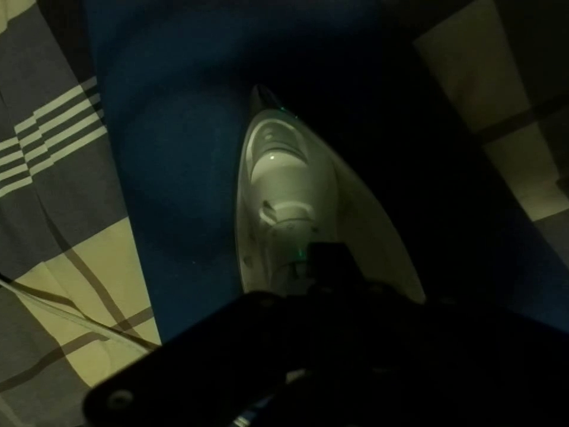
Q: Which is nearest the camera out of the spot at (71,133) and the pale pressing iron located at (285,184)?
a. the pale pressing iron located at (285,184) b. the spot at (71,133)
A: a
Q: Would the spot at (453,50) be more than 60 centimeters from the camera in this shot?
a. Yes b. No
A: b
